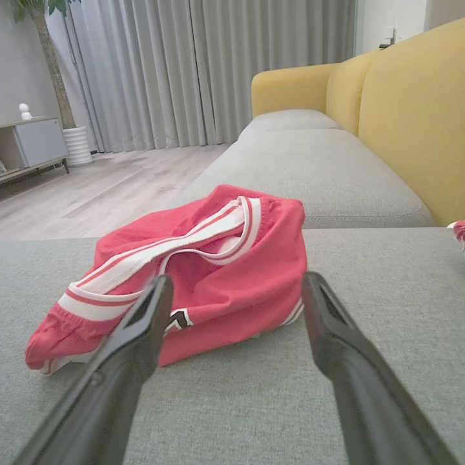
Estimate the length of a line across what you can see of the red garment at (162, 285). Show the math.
Real span ≈ 21.0 cm
Opposite edges: (38, 327), (303, 239)
Span in pixels = √((303 − 38)² + (327 − 239)²) = 279 px
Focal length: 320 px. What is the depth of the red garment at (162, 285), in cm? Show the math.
Distance from the camera = focal length × real span ÷ span in pixels = 320 × 21.0 ÷ 279 = 24.1 cm
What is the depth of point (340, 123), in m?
1.782
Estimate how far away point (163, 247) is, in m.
0.227
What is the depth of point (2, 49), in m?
2.567
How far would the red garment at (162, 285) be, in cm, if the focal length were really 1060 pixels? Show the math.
Distance from the camera = focal length × real span ÷ span in pixels = 1060 × 21.0 ÷ 279 = 79.8 cm
